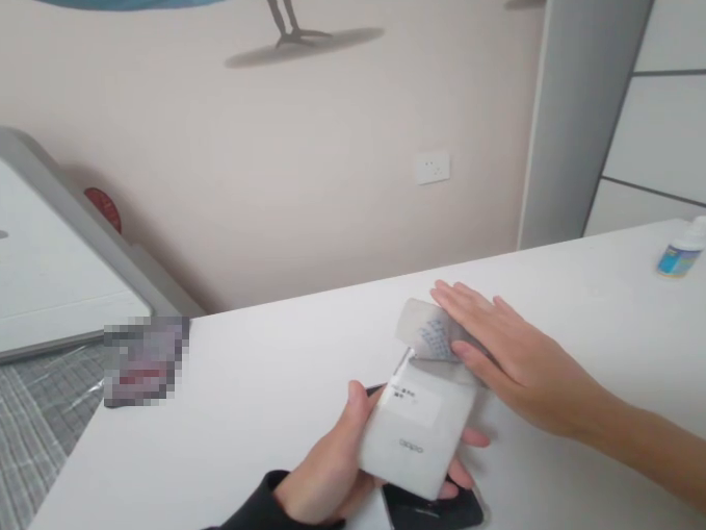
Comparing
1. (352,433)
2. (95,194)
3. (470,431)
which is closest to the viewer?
(352,433)

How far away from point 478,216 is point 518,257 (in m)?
0.447

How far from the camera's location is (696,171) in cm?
59.6

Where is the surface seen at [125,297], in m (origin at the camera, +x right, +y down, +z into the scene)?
(-0.513, 0.095, 0.733)

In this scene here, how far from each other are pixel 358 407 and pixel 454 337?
0.106 m

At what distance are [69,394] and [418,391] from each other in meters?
0.770

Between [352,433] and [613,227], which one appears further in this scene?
[613,227]

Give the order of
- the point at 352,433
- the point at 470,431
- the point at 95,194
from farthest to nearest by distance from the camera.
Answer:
the point at 95,194 > the point at 470,431 > the point at 352,433

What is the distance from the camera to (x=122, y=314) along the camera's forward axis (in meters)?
0.759

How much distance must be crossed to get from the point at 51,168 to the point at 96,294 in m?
0.352

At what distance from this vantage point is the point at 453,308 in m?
0.290

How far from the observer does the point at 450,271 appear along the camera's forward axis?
1.674 ft

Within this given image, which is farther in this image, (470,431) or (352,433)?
(470,431)

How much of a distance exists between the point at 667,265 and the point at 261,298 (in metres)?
0.873

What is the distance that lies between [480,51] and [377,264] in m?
0.681

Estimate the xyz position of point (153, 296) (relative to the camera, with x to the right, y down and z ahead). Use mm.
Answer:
(-464, 96, 760)

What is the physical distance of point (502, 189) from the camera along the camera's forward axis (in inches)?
35.03

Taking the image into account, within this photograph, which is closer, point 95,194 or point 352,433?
point 352,433

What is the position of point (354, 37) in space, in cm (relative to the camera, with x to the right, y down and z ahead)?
(0.2, -56.7, 58.8)

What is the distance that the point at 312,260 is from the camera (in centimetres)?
93.6

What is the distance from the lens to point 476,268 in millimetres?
506

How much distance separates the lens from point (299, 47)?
0.596 metres

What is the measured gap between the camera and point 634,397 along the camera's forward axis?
16.08 inches
